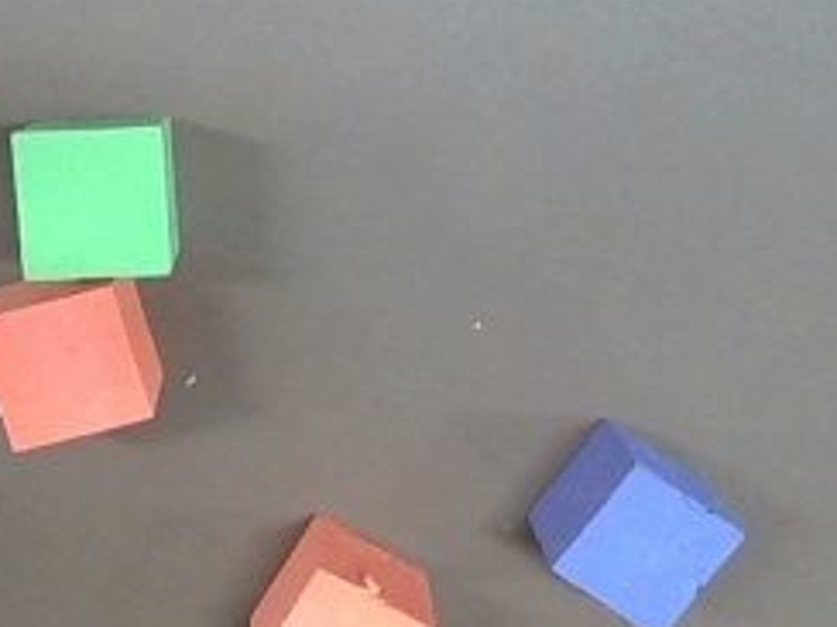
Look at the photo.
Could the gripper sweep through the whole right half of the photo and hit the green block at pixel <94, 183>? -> no
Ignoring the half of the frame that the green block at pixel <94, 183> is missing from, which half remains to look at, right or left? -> left
